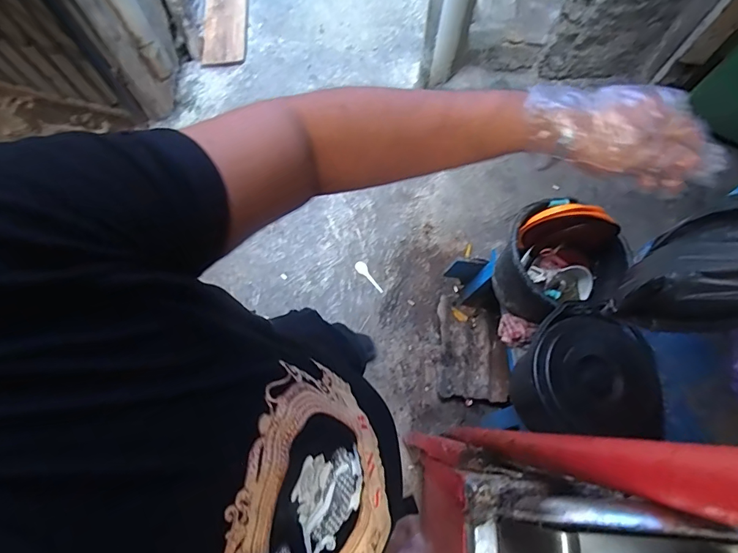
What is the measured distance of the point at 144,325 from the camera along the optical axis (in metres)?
0.21

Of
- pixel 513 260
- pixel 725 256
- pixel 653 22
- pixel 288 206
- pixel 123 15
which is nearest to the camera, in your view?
pixel 288 206

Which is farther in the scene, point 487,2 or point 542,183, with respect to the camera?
point 487,2

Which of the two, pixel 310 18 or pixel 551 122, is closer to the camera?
pixel 551 122

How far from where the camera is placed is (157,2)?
1577mm

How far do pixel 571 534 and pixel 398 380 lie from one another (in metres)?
0.99

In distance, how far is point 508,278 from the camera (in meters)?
1.09

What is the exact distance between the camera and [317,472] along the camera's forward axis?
304 mm

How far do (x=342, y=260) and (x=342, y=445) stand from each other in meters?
1.30

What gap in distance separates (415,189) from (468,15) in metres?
0.62

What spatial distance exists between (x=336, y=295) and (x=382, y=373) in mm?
330

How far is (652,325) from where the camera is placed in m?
0.62

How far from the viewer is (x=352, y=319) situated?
1.54 meters

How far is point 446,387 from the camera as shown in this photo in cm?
132.1

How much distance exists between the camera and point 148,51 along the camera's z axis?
4.716 ft

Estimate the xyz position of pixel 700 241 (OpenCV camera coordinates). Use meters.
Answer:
(0.467, -0.049, 0.600)

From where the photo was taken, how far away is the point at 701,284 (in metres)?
0.55

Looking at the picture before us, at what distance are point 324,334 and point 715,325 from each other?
20.85 inches

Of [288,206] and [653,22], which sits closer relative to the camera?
[288,206]

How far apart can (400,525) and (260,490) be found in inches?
16.65

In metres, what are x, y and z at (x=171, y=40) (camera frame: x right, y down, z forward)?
(-0.792, -0.946, 1.704)

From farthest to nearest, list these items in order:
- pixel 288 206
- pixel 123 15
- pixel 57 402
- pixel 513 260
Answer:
pixel 123 15
pixel 513 260
pixel 288 206
pixel 57 402

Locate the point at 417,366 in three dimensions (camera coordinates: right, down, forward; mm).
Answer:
(169, 314, 1481)
